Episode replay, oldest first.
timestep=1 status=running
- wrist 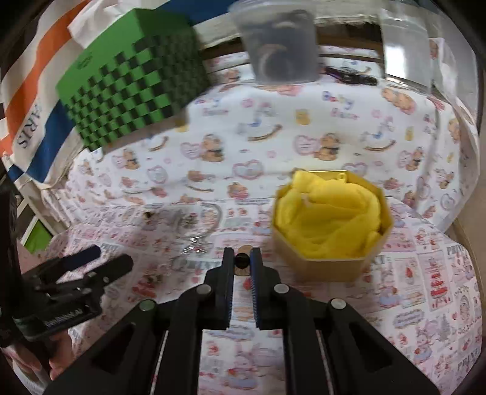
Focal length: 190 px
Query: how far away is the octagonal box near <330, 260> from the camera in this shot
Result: 12.5 centimetres.
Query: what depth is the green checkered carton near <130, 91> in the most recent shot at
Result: 13.8 centimetres.
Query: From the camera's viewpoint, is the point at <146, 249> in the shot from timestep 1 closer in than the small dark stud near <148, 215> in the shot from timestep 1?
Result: Yes.
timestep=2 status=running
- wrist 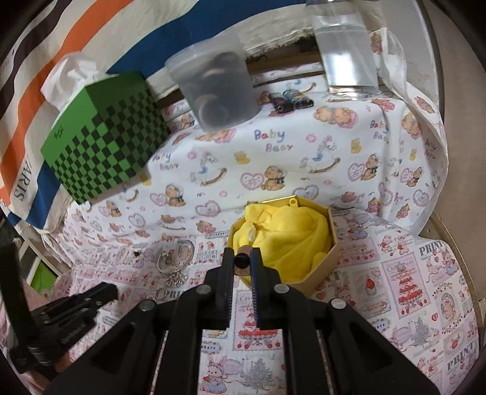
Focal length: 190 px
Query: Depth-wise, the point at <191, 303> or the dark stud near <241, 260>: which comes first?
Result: The point at <191, 303>.
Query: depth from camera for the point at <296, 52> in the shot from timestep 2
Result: 23.9 centimetres.
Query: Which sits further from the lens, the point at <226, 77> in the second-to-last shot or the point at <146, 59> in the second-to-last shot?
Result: The point at <226, 77> in the second-to-last shot.
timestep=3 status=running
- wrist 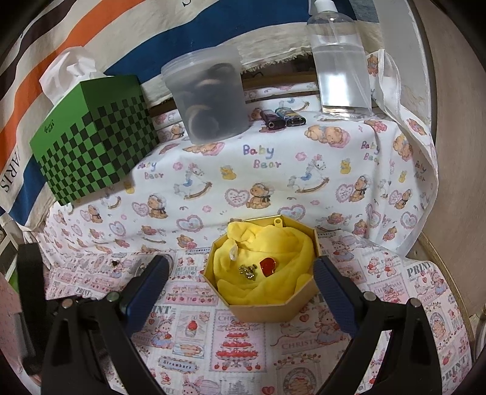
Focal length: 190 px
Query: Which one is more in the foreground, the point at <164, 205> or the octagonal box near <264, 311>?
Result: The octagonal box near <264, 311>.
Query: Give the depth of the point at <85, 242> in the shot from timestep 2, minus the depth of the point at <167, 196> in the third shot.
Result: 13.9 centimetres.
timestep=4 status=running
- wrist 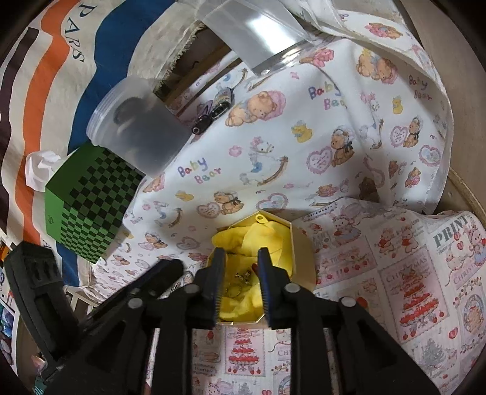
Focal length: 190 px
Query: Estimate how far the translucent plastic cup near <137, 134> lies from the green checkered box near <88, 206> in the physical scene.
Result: 13.1 centimetres.
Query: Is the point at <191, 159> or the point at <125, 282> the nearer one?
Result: The point at <191, 159>.
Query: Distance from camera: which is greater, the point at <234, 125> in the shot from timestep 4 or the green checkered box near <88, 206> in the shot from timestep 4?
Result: The green checkered box near <88, 206> in the shot from timestep 4.
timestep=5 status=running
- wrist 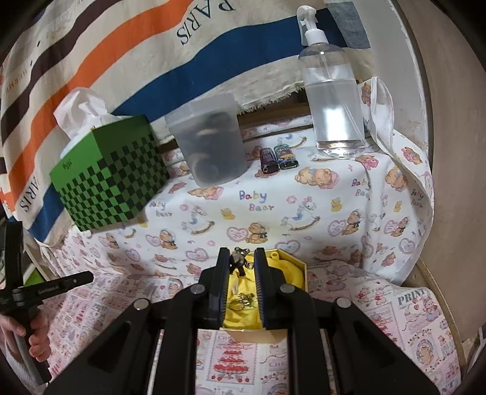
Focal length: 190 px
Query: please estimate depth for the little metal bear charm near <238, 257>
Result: 12.4 centimetres.
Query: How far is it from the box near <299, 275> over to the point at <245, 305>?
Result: 7.8 centimetres.
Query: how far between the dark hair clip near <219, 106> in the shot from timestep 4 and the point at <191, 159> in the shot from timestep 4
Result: 5.5 centimetres.
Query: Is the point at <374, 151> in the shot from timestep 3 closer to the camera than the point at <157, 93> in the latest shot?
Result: Yes.
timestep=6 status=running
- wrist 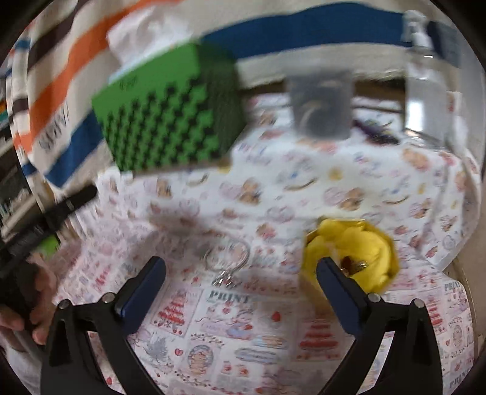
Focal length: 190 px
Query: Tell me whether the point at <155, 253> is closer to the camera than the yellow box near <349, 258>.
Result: No.
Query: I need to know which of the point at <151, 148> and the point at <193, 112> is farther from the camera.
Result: The point at <151, 148>.
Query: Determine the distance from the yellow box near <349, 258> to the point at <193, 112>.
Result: 23.9 centimetres.
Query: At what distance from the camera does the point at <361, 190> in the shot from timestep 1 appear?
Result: 17.5 centimetres.
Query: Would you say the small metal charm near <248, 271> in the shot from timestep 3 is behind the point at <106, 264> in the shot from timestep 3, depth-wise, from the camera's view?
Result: No.
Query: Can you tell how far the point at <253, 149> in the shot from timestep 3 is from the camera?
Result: 17.7 centimetres.
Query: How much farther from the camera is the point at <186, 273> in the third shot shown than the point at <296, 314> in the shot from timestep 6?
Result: 5.7 centimetres.
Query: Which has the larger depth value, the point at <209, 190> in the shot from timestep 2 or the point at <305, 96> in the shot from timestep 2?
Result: The point at <209, 190> in the shot from timestep 2.
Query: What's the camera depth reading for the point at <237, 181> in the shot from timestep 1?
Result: 23.7 centimetres.
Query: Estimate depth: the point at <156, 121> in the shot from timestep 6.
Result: 17.5 centimetres.
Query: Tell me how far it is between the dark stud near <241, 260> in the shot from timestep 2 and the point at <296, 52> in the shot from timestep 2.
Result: 34.6 centimetres.
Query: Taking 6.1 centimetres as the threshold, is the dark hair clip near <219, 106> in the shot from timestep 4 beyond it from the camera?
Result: Yes.
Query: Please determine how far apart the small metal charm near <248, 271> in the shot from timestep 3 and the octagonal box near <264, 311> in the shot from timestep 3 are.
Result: 6.4 centimetres.
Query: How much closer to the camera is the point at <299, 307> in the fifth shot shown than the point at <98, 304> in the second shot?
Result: 7.2 centimetres.
